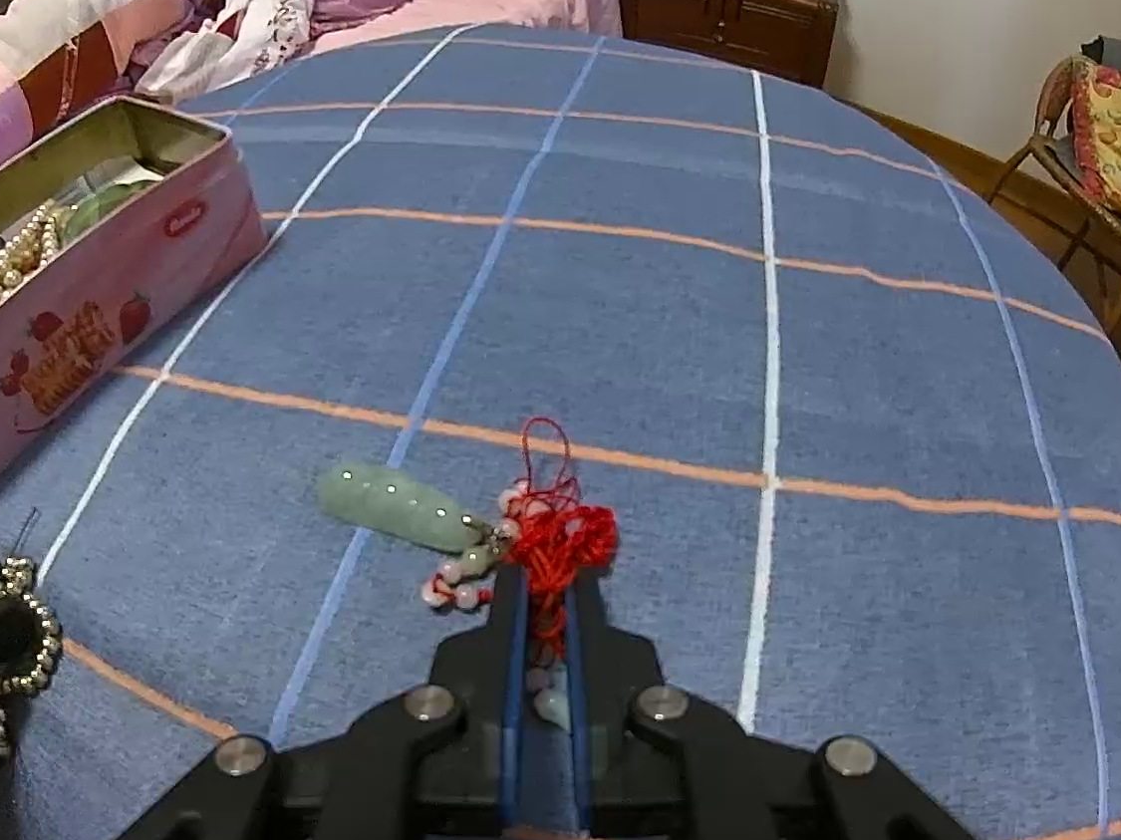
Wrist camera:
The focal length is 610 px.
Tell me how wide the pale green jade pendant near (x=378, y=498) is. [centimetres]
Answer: 1.5 centimetres.
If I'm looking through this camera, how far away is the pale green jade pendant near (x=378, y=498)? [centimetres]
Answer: 14.0 centimetres.
